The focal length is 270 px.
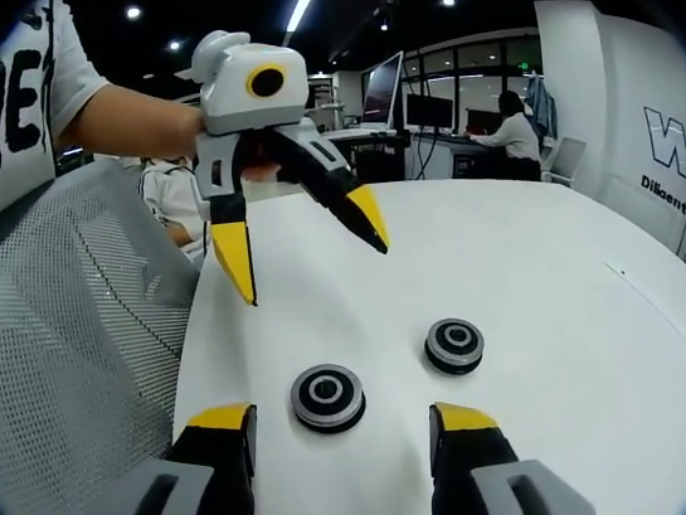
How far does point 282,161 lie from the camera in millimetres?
199

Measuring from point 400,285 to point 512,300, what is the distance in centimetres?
11.5

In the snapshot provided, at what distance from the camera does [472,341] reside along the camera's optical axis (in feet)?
0.525

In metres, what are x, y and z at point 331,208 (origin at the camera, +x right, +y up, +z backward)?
(-0.008, 0.036, -0.191)

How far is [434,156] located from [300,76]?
1.922 meters

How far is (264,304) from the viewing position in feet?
0.771

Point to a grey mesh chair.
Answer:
(59, 351)

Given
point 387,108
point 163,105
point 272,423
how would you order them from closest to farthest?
point 272,423 < point 163,105 < point 387,108

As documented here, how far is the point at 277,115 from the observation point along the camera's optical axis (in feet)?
0.566

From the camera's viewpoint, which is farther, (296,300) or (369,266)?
(369,266)

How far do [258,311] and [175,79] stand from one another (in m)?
4.888

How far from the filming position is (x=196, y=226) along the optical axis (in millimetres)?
801

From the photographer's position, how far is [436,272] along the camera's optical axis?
26.7 cm

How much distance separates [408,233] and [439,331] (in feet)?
0.660

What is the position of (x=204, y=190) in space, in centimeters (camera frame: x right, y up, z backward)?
(-8.9, 4.5, -15.4)

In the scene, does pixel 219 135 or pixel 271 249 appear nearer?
pixel 219 135

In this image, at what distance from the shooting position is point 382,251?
0.603 ft

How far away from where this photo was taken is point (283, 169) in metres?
0.205
